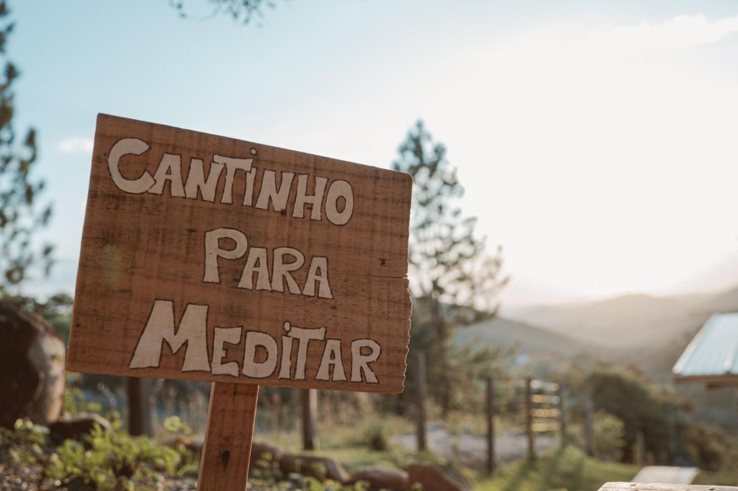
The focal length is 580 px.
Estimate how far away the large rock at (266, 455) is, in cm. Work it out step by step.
Edge pixels: (250, 453), (282, 453)
True span ~ 29.5 cm
Span in the image = 282 - 250 = 32 px
Distance = focal length * true span / span in the image = 580 * 29.5 / 32 = 534.7 cm
